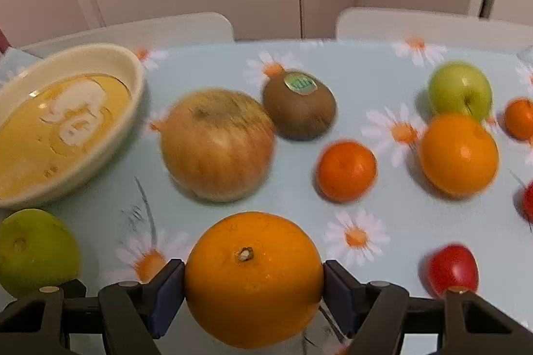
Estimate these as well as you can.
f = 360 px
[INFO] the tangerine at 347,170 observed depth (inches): 8.5
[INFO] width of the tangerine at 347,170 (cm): 4.1
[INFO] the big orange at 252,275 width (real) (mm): 51
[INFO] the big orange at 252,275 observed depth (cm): 11.8
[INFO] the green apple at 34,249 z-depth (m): 0.160
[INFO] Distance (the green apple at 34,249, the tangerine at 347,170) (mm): 184
